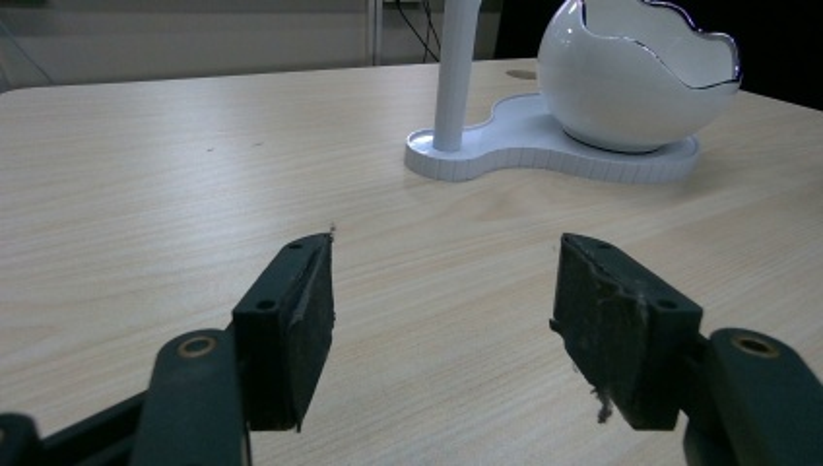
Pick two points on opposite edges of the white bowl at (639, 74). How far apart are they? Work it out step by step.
True size ≈ 13.2 cm
Edges: (538, 76), (740, 76)
Size in the image = 740 - 538 = 202 px
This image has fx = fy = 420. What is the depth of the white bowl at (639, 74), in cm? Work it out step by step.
Depth = focal length · true size / size in the image = 420 · 13.2 / 202 = 27.4 cm
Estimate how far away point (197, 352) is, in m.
0.06
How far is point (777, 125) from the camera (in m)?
0.44
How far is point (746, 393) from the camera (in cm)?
5.3
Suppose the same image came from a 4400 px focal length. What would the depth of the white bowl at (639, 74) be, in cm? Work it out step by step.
Depth = focal length · true size / size in the image = 4400 · 13.2 / 202 = 287.5 cm
